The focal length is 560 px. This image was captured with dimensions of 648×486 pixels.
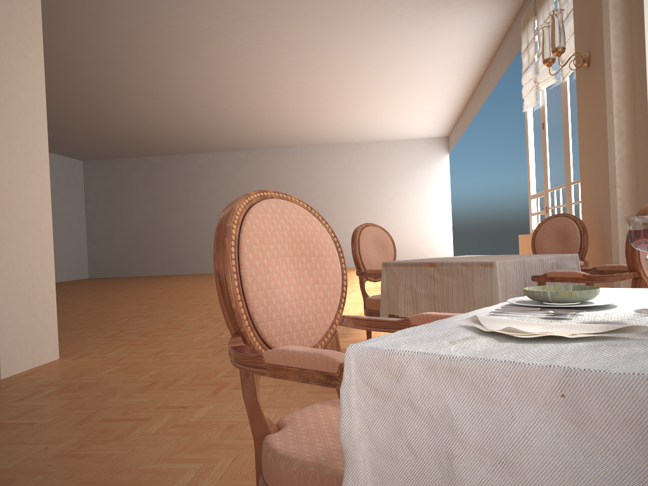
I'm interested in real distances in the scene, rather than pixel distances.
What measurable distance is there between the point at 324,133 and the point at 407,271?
13676 mm

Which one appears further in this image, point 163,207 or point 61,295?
point 163,207

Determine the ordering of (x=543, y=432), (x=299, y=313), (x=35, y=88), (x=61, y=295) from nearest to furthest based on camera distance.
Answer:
(x=543, y=432) < (x=299, y=313) < (x=35, y=88) < (x=61, y=295)

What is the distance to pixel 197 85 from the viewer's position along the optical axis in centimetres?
1096

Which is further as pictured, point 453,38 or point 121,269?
point 121,269

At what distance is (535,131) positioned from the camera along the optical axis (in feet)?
23.3

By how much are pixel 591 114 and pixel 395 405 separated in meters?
3.73

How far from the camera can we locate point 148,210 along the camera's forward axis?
18.9 m

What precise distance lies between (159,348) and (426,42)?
22.5 ft

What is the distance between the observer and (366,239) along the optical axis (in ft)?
12.6

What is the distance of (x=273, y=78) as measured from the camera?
1073 cm

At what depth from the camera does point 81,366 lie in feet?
13.3

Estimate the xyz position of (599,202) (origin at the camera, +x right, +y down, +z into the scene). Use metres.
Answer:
(1.81, -0.31, 3.68)

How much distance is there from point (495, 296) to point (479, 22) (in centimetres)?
694

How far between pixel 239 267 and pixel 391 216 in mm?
16945

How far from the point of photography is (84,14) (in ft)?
24.5

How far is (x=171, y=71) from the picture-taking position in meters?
10.0

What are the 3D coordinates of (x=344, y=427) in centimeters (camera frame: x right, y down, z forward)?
(2, 21, 65)

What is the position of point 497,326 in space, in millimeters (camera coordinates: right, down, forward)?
(212, 94, 688)

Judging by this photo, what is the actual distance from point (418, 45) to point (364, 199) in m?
8.95

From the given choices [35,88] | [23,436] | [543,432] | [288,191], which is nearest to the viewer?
[543,432]

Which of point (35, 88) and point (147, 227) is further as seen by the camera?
point (147, 227)

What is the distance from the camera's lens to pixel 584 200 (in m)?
3.97
